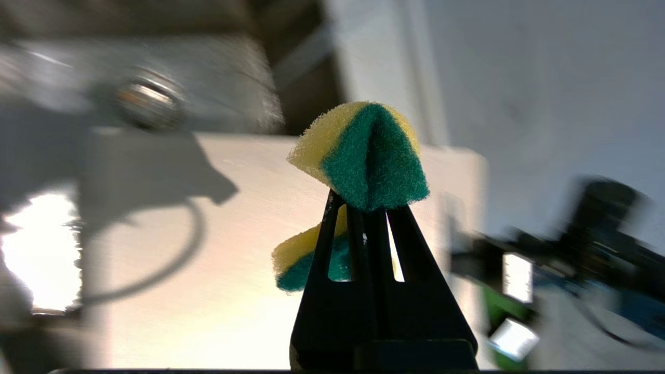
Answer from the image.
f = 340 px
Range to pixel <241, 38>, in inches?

27.3 in

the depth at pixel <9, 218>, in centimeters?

46.2 cm

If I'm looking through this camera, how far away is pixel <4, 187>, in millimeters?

462 mm

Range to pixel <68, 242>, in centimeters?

50.3 cm

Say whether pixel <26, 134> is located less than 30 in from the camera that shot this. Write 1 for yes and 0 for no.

1

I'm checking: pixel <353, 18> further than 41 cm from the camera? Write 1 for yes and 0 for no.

1

